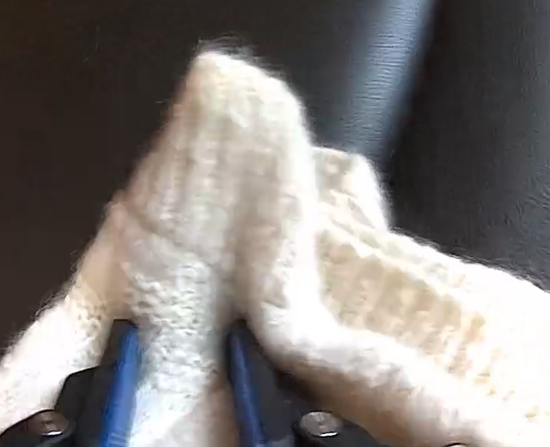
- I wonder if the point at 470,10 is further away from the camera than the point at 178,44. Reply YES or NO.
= NO
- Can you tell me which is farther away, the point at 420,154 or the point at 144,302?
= point at 420,154
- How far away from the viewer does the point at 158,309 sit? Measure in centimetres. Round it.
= 11
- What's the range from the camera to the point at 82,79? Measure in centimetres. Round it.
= 21
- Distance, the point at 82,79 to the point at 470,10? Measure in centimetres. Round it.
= 19
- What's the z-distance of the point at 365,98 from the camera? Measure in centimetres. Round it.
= 17
